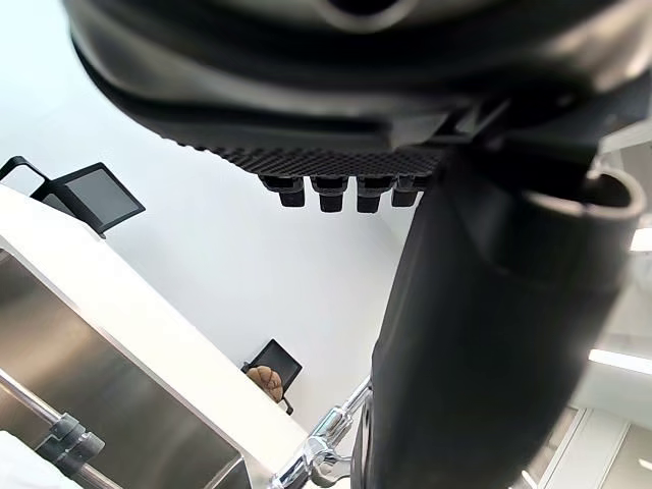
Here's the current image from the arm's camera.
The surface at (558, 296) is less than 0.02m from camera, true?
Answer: no
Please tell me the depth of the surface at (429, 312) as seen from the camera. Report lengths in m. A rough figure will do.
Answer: The camera is 0.05m from the surface at (429, 312).
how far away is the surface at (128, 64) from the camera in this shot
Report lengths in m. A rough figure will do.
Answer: Looks like 0.04m.
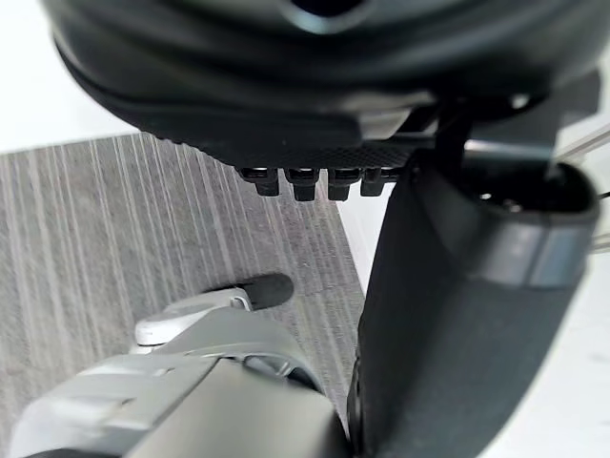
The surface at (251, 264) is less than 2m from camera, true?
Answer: yes
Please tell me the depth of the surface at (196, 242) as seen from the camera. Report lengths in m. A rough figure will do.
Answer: The camera is 0.60m from the surface at (196, 242).
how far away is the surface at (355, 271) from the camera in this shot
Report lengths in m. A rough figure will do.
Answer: Looks like 0.66m.
